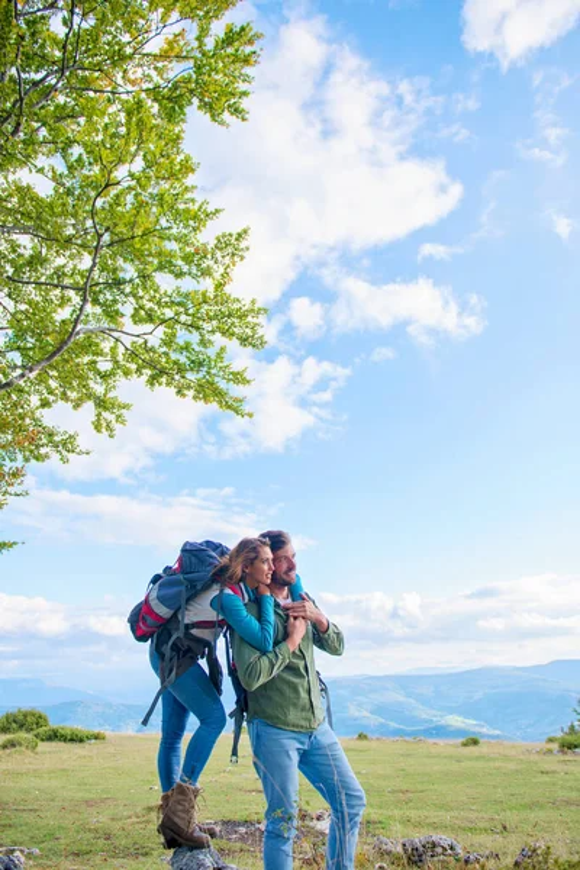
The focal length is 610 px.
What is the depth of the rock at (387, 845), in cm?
648.8
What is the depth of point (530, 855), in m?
4.680
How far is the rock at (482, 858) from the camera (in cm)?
576.6
